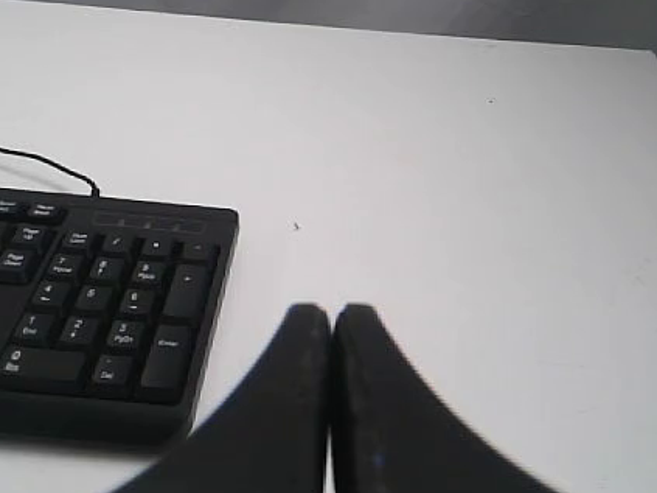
<question>is pixel 392,248 behind pixel 460,125 depth-wise
Write 1 for yes and 0 for no.</question>
<answer>0</answer>
<question>Depth comparison between pixel 314,20 and pixel 423,137: which is farther?</question>
<answer>pixel 314,20</answer>
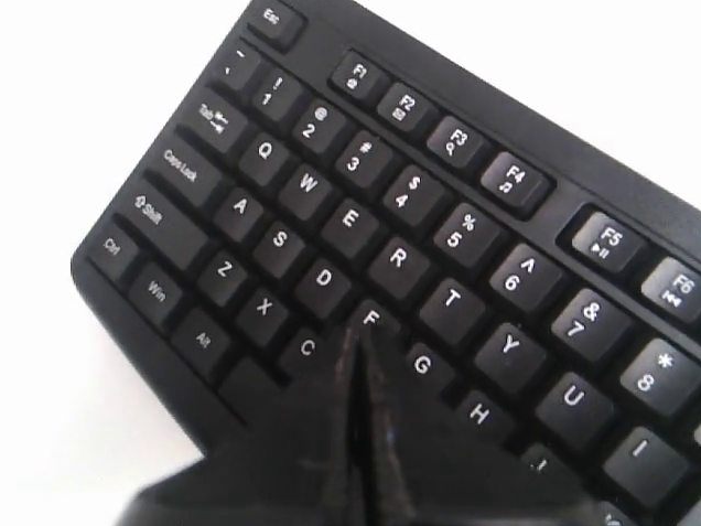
<question>is pixel 283,362 behind pixel 60,36 depth-wise
Write 1 for yes and 0 for no.</question>
<answer>0</answer>
<question>Depth comparison between pixel 112,379 and pixel 628,496: which is farther?</question>
<answer>pixel 112,379</answer>
